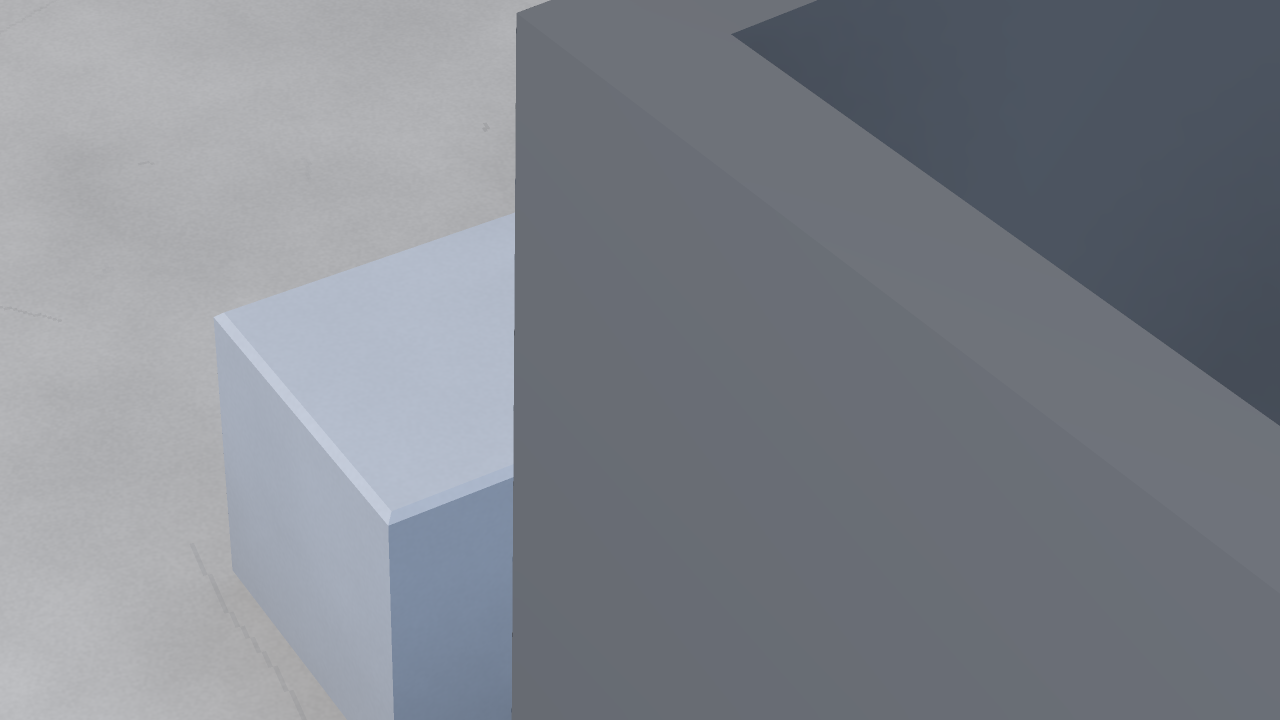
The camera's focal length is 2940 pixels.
Along the camera's viewing axis, the spot at pixel (441,625) is 0.396 metres out.
Of the spot at pixel (505,375) and the spot at pixel (1217,384), the one with the larger depth is the spot at pixel (505,375).
Measured from the camera, the spot at pixel (117,160) is 0.526 metres away.
A string stretched from the spot at pixel (117,160) to the spot at pixel (407,715) would measure 0.162 metres.
